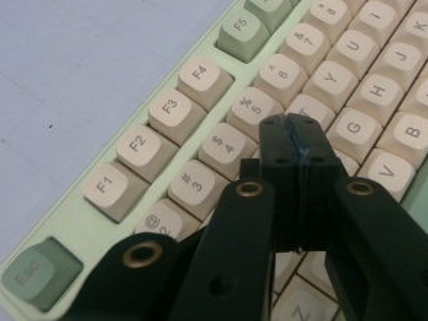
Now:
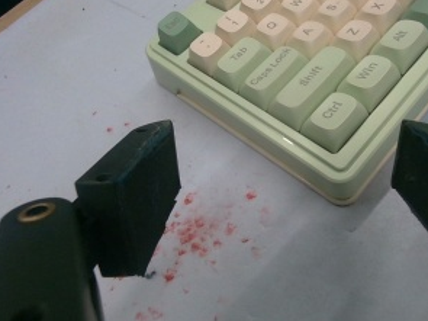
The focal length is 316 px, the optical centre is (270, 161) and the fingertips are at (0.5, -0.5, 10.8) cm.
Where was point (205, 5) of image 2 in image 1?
[85, 207]
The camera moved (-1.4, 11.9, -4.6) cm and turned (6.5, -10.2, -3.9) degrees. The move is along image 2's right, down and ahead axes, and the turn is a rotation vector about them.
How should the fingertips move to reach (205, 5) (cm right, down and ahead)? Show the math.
Match in image 1: (85, 207)
Lens distortion: small
Corrected for the turn = (85, 207) rotated by (-6.5, 10.2, 3.9) degrees = (148, 229)
Shift in y = 229 − 5 = 224 px
Pixels from centre = 229 − 161 = 68 px
Depth = (focal length × move down − pixels from centre × move ahead) ÷ shift = (316 × 11.9 − 68 × (-4.6)) ÷ 224 = (3760.4 − (-312.8)) ÷ 224 = 4073.2 ÷ 224 = 18.2 cm
Right of the camera = (x − centre x) × depth ÷ focal length = (205 − 270) × 18.2 ÷ 316 = -3.7 cm
Down from the camera = (y − centre y) × depth ÷ focal length = (5 − 161) × 18.2 ÷ 316 = -9.0 cm
From the fingertips = (right, down, depth) − fingertips = (-3.7, -9.0, 18.2) − (0.5, -0.5, 10.8) = (-4.2, -8.5, 7.4) cm
Is that point where the fingertips would close? no
